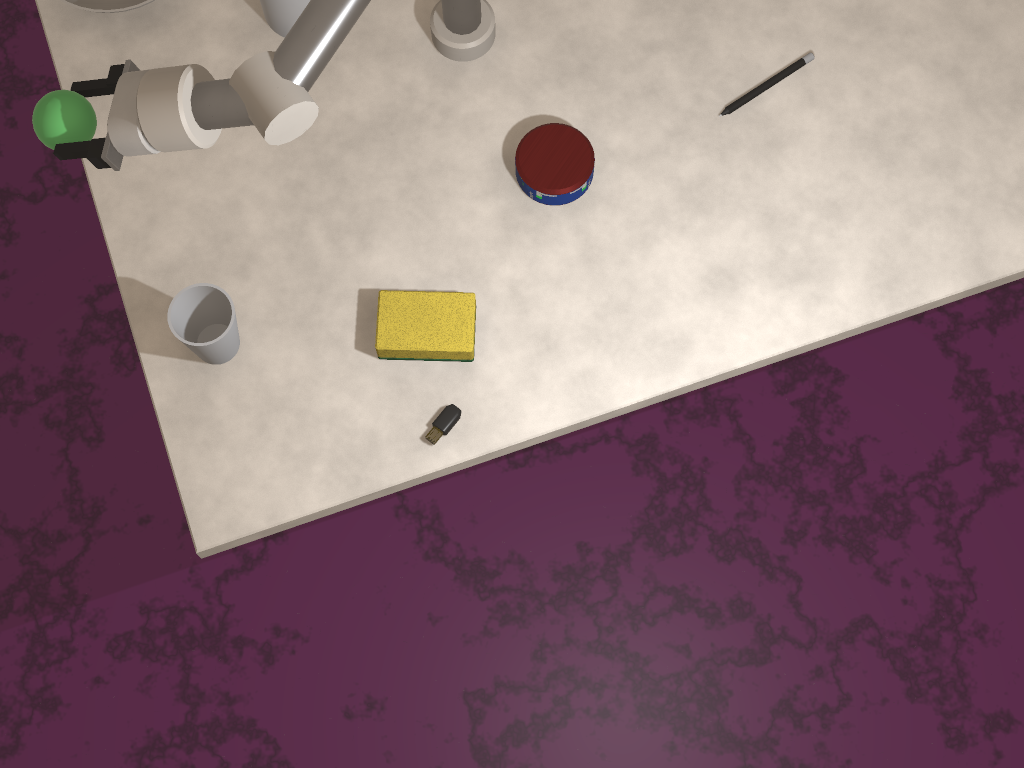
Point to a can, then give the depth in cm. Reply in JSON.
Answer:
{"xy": [554, 164], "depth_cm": 161.7}

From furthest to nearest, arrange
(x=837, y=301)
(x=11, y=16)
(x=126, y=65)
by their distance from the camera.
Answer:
1. (x=11, y=16)
2. (x=837, y=301)
3. (x=126, y=65)

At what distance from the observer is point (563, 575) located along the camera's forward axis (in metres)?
2.30

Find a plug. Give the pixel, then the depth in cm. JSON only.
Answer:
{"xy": [444, 423], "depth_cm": 154.8}

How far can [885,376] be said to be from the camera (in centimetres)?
239.9

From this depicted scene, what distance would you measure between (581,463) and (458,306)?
832mm

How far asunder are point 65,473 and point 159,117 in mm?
1169

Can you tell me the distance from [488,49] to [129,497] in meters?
1.02

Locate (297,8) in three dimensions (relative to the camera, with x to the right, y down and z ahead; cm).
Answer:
(-23.2, -40.6, 164.5)

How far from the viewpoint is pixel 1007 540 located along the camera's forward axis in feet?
7.59

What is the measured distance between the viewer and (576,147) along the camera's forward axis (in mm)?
1623

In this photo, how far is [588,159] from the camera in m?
1.62

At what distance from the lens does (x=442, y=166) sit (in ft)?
5.43

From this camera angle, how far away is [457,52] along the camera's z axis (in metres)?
1.68

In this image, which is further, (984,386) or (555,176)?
(984,386)

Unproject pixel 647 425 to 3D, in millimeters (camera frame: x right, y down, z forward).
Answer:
(212, 65, 2376)

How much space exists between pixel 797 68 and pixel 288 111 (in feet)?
2.13

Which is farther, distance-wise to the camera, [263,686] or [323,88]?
[263,686]

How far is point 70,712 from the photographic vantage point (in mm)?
2243
